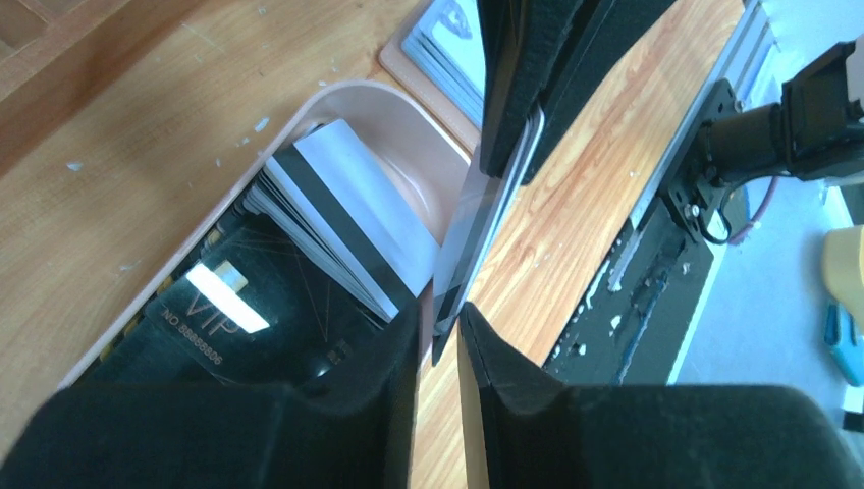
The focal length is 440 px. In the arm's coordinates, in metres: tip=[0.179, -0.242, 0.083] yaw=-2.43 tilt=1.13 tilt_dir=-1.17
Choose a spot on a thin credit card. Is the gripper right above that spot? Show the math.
Thin credit card: pixel (478, 233)
Spot straight below the gripper: (373, 306)
Offset right in the image ~ -0.008 m (as if seen from straight overhead; perspective puts the point's pixel right of the landing spot)
Offset up in the image ~ 0.018 m
Image right, in the arm's axes = (cos(yaw), sin(yaw)) = (cos(-2.43), sin(-2.43)) = (-0.757, -0.653)
Image up, in the arm's axes = (-sin(yaw), cos(yaw)) = (0.653, -0.757)
Move = offset right * image right + offset up * image up = -0.008 * (-0.757, -0.653) + 0.018 * (0.653, -0.757) = (0.018, -0.008) m
Goal = tip + move = (0.179, -0.242) + (0.018, -0.008) = (0.197, -0.250) m
Distance to move = sqrt(0.018**2 + (-0.008)**2) = 0.01970 m
Lined up (within 0.02 m)? 0.01970 < 0.02, so yes
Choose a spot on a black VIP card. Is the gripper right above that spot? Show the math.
Black VIP card: pixel (224, 305)
Spot straight below the gripper: (373, 306)
Offset right in the image ~ -0.060 m
Offset up in the image ~ -0.002 m
Image right, in the arm's axes = (cos(yaw), sin(yaw)) = (cos(-2.43), sin(-2.43)) = (-0.757, -0.653)
Image up, in the arm's axes = (-sin(yaw), cos(yaw)) = (0.653, -0.757)
Move = offset right * image right + offset up * image up = -0.060 * (-0.757, -0.653) + (-0.002) * (0.653, -0.757) = (0.044, 0.041) m
Goal = tip + move = (0.179, -0.242) + (0.044, 0.041) = (0.223, -0.201) m
Distance to move = sqrt(0.044**2 + 0.041**2) = 0.060 m
Lined up (within 0.02 m)? 0.060 >= 0.02, so no
